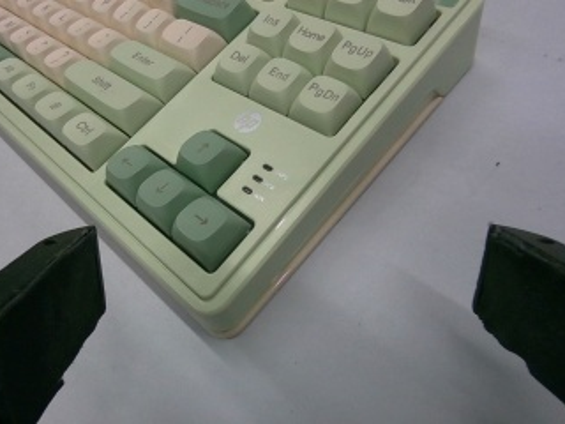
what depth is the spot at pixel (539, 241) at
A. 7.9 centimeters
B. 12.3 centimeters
A
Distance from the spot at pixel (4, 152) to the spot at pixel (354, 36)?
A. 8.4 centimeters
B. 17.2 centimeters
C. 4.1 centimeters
B
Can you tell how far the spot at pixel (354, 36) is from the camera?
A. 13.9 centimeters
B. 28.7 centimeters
A
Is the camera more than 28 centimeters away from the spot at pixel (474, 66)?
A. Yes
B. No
B
